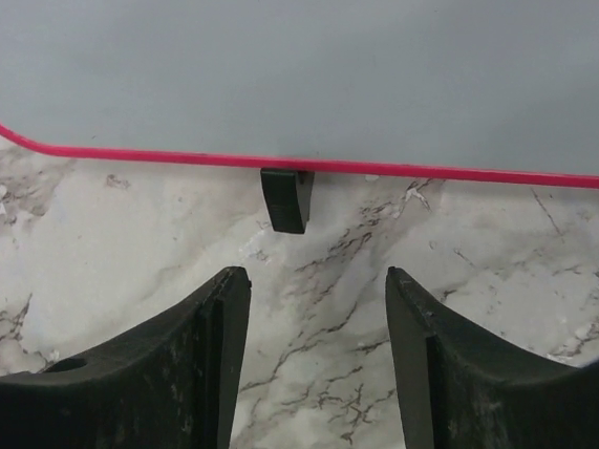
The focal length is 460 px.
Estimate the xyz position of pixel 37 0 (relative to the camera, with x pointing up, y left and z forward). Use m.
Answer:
(0.064, 0.075, 0.135)

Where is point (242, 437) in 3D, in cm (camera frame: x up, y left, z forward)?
(-9.5, 2.5, 20.6)

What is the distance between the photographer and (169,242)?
0.697ft

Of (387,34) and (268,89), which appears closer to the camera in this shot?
(387,34)

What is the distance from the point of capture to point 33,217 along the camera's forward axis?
0.226 meters

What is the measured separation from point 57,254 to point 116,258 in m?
0.031

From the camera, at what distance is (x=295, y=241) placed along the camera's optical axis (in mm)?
201

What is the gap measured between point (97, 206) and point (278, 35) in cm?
13.4

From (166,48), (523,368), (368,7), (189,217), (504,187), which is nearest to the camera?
(523,368)

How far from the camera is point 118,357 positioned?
0.079 m

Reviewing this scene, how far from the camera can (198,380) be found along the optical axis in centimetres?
9.4

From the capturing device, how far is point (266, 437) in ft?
0.667

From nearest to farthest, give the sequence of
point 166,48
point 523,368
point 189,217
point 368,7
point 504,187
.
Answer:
point 523,368, point 368,7, point 166,48, point 504,187, point 189,217

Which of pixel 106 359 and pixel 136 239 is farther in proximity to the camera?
pixel 136 239

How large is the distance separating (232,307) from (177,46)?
0.079 meters

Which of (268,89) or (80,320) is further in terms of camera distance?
(80,320)

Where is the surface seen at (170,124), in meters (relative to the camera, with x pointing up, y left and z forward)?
(0.036, 0.046, 0.165)

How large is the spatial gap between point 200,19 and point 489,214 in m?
0.132

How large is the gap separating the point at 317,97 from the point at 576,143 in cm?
8.5

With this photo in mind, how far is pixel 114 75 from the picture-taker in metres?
0.152

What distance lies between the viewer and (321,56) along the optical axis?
5.19 inches

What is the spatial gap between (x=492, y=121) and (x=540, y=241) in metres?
0.070

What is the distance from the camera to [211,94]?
5.95 inches
